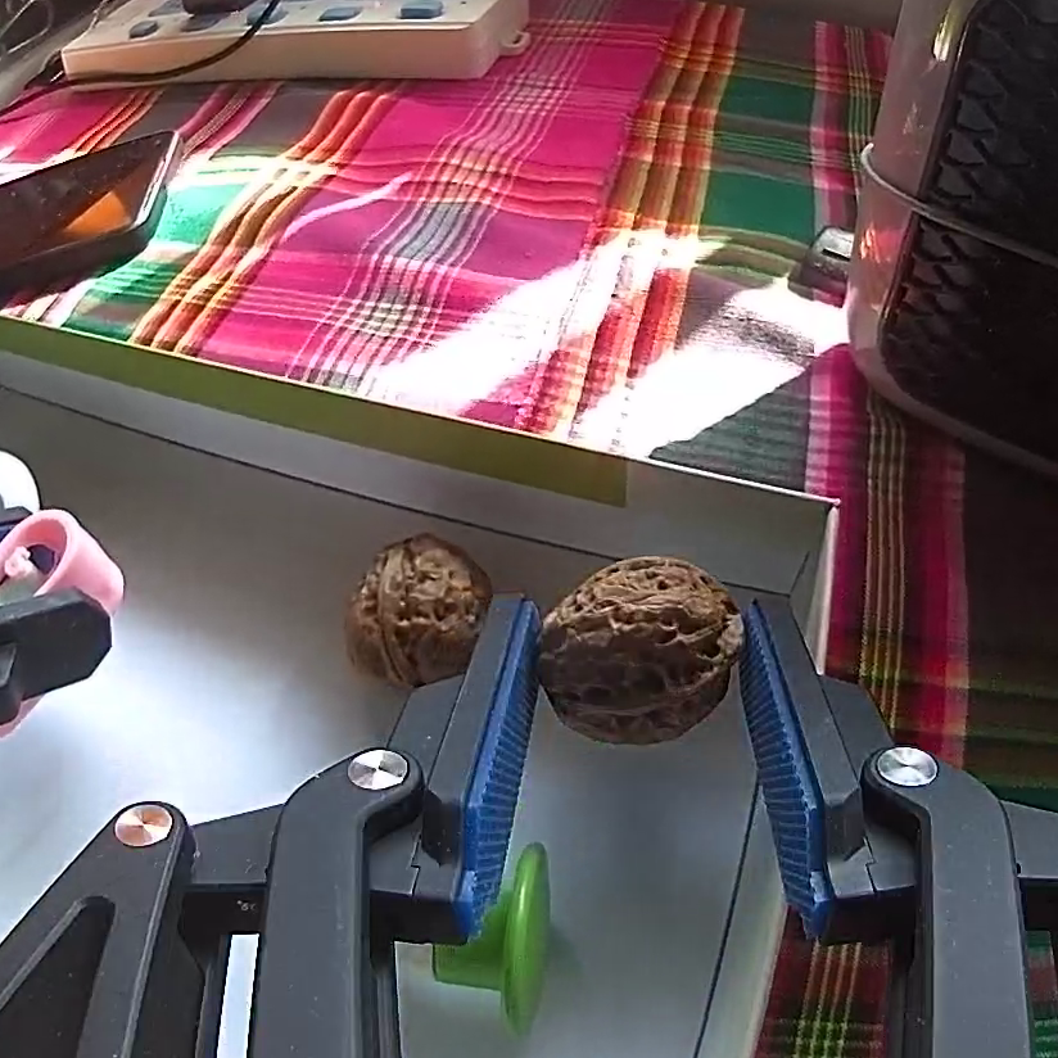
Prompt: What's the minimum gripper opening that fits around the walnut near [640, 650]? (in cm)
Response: 3 centimetres

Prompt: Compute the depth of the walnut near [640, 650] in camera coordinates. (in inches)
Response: 4 inches

